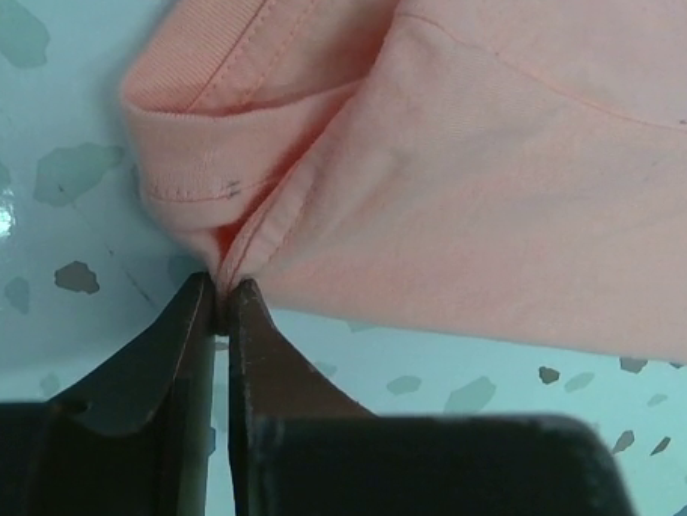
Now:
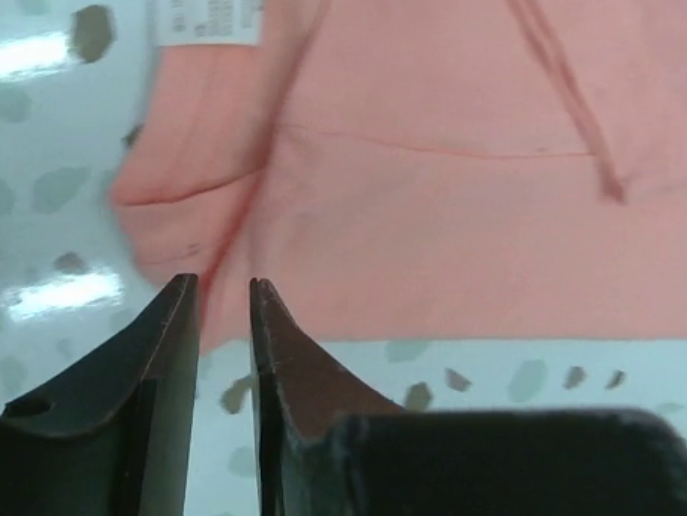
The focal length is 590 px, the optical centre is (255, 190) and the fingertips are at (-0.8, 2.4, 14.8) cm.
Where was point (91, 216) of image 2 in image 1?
[115, 214]
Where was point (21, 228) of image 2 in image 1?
[14, 223]
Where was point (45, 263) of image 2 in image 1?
[43, 274]
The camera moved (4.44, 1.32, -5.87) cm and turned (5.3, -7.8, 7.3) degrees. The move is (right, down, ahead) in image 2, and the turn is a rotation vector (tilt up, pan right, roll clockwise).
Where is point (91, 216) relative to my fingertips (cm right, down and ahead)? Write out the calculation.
Same point in image 1: (115, 214)
Lens distortion: small
Corrected for the turn = (115, 214) rotated by (-5.3, 7.8, -7.3) degrees = (204, 280)
Parallax in x = 204 - 91 = 113 px
Pixels from centre = 204 - 255 = -51 px
Depth = (focal length * move right - pixels from centre * move ahead) / parallax = (590 * 4.44 - (-51) * (-5.87)) / 113 = (2619.6 - 299.37) / 113 = 2320.23 / 113 = 20.5 cm
Right of the camera = (x - centre x) * depth / focal length = (91 - 255) * 20.5 / 590 = -5.7 cm
Down from the camera = (y - centre y) * depth / focal length = (216 - 190) * 20.5 / 590 = 0.9 cm
From the fingertips = (right, down, depth) - fingertips = (-5.7, 0.9, 20.5) - (-0.8, 2.4, 14.8) = (-4.9, -1.5, 5.7) cm
Between the fingers? no
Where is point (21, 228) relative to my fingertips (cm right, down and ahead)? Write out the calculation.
Same point in image 1: (14, 223)
Lens distortion: small
Corrected for the turn = (14, 223) rotated by (-5.3, 7.8, -7.3) degrees = (110, 300)
Parallax in x = 110 - 21 = 89 px
Pixels from centre = 110 - 255 = -145 px
Depth = (focal length * move right - pixels from centre * move ahead) / parallax = (590 * 4.44 - (-145) * (-5.87)) / 89 = (2619.6 - 851.15) / 89 = 1768.45 / 89 = 19.9 cm
Right of the camera = (x - centre x) * depth / focal length = (21 - 255) * 19.9 / 590 = -7.9 cm
Down from the camera = (y - centre y) * depth / focal length = (228 - 190) * 19.9 / 590 = 1.3 cm
From the fingertips = (right, down, depth) - fingertips = (-7.9, 1.3, 19.9) - (-0.8, 2.4, 14.8) = (-7.1, -1.1, 5.1) cm
Between the fingers? no
